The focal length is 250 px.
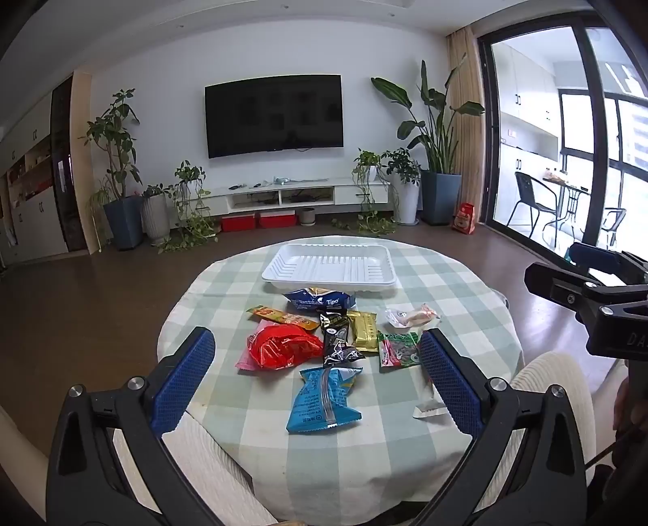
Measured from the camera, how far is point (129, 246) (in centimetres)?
205.9

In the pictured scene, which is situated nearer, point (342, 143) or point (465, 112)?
point (465, 112)

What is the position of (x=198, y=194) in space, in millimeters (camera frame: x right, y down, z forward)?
(-1077, -586, 2060)

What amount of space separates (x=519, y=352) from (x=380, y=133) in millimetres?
2446

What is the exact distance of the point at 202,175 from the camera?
2109mm

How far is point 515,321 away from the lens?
3.367 feet

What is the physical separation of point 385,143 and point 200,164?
187.6cm

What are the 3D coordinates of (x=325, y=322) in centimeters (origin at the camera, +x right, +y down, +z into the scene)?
(1.5, 10.5, 40.2)

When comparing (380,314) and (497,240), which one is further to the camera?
(497,240)

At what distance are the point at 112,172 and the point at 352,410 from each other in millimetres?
2801

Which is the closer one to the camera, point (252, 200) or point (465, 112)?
point (465, 112)

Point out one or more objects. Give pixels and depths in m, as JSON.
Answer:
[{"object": "long white packet", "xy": [429, 408], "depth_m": 0.246}]

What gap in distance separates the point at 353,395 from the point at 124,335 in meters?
1.330

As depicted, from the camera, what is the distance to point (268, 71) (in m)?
1.899

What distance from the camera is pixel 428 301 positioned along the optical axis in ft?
1.494

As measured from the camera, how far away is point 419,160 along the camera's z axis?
2.349 m

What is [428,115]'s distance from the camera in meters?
2.178

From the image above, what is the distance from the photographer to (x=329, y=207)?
8.168 feet
